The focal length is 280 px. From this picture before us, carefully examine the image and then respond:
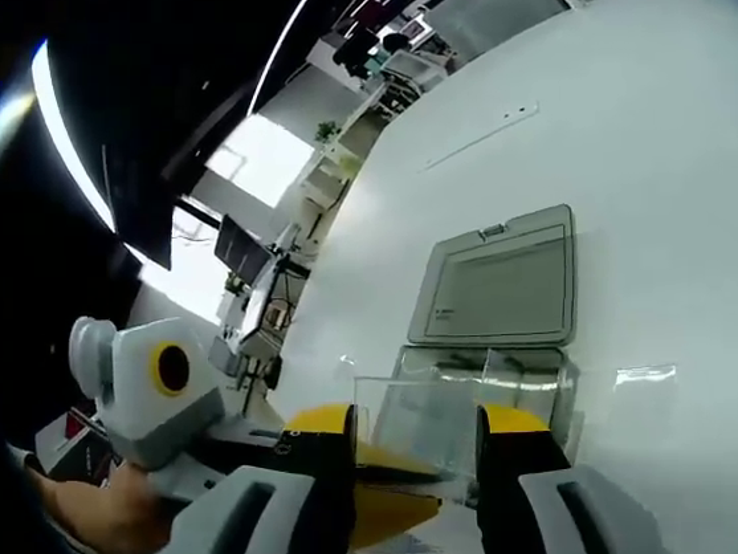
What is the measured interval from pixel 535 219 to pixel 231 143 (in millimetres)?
5333

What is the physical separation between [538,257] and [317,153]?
523.6 centimetres

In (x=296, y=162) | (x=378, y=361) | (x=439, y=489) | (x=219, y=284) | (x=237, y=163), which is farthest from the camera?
(x=296, y=162)

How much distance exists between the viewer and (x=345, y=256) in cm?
68.6

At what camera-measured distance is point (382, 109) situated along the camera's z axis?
3.784m

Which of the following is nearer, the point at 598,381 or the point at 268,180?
the point at 598,381

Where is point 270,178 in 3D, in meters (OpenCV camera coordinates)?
(-1.764, -1.719, 4.508)

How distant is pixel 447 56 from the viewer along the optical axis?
166.7 centimetres

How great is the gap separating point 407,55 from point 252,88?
3569 mm

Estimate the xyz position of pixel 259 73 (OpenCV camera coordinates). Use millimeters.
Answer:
(-2012, -3419, 3563)

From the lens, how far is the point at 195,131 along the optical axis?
3157 mm

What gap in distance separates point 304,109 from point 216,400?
5.846m

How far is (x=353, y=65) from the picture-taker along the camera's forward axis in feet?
10.470

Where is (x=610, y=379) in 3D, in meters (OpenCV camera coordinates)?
(0.161, 0.071, 0.127)

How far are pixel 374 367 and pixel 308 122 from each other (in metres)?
5.531

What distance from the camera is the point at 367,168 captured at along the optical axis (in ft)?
3.270

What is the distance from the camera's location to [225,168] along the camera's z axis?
415.7 centimetres

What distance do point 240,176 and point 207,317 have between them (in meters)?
2.379

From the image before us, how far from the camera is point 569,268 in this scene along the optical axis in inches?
6.38

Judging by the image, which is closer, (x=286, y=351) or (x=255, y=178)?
(x=286, y=351)

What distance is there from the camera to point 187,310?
3.521 m

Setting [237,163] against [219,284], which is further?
[237,163]

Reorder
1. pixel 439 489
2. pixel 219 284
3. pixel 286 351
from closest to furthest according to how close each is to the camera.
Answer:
pixel 439 489 → pixel 286 351 → pixel 219 284
